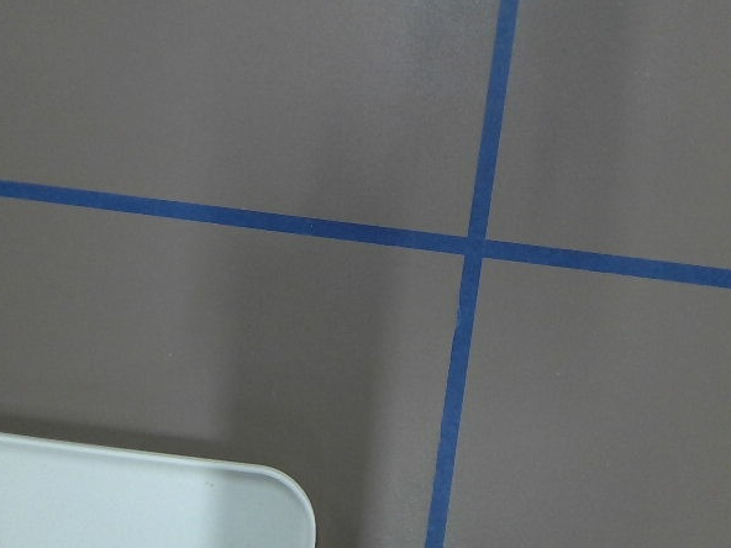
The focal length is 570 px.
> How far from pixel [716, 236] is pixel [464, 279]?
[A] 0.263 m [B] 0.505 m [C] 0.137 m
[C] 0.137 m
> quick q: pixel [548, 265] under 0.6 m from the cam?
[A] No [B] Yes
[B] Yes
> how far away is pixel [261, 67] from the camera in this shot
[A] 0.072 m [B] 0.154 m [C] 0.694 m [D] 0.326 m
[D] 0.326 m
